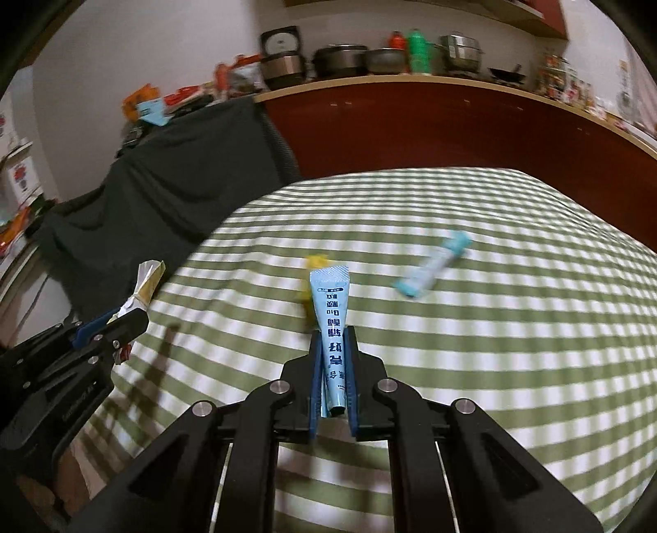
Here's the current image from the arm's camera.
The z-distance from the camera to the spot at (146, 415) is 5 inches.
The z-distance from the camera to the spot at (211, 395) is 6 inches.
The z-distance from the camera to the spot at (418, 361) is 6 inches.
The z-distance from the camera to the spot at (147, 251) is 46 inches.
